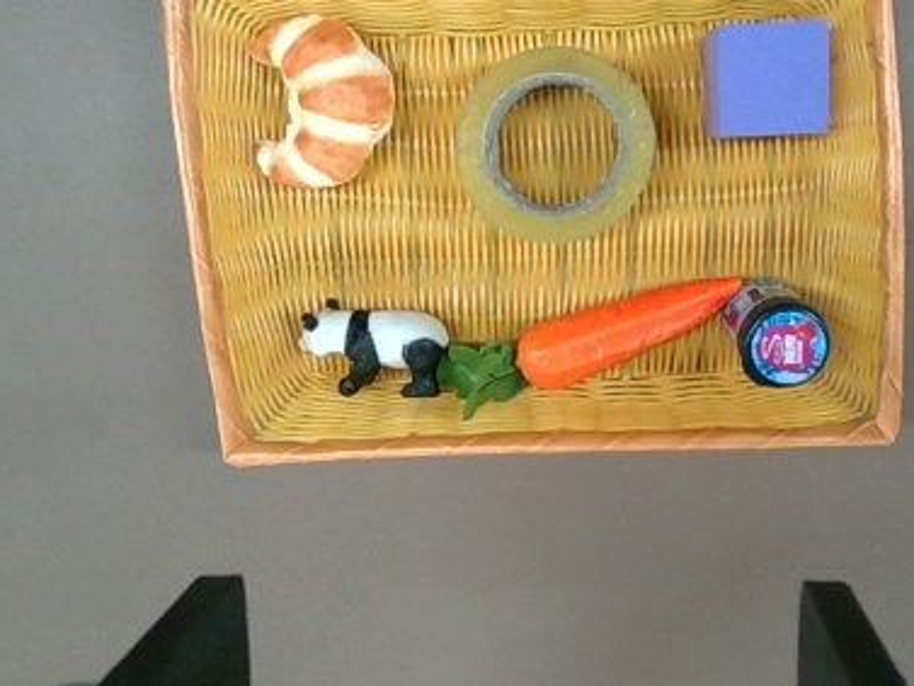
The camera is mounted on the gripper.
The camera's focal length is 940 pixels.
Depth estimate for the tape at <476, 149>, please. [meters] 0.535
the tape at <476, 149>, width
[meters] 0.113
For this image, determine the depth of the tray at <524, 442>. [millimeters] 547
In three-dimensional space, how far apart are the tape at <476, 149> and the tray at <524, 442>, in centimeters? 17.1
